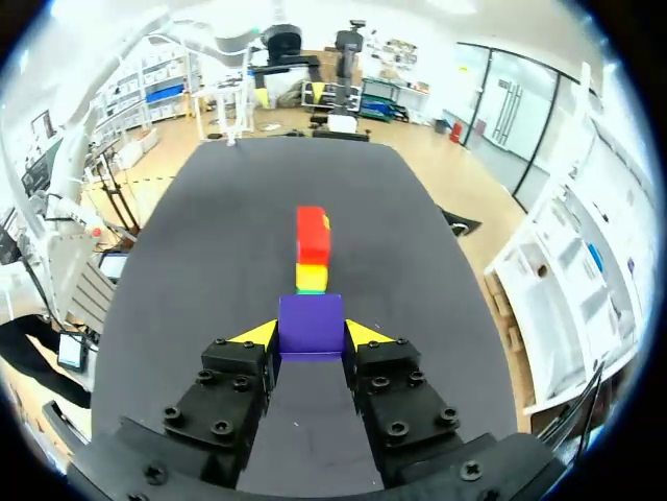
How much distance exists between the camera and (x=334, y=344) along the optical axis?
0.328ft

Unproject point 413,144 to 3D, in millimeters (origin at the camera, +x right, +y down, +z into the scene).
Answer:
(1314, -1401, 2690)

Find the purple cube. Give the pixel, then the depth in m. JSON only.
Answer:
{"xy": [310, 323], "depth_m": 0.106}

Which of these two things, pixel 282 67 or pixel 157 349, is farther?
pixel 282 67

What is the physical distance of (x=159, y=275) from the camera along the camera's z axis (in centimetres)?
29.8

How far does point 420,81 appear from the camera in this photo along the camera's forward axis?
2910mm

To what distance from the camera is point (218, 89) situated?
1614mm

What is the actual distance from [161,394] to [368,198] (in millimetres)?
519

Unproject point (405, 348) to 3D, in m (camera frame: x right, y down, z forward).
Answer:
(0.034, 0.042, 0.077)

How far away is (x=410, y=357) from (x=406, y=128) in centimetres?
394.2

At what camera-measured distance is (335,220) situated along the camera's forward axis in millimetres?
412

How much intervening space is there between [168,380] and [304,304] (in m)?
0.255

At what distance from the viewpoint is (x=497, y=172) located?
8.154 ft

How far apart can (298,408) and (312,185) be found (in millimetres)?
428

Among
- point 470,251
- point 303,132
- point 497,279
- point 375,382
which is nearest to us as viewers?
point 375,382

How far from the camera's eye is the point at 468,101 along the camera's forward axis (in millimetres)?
2726

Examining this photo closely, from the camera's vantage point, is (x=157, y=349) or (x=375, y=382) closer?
(x=375, y=382)

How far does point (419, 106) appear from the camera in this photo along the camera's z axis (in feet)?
10.914
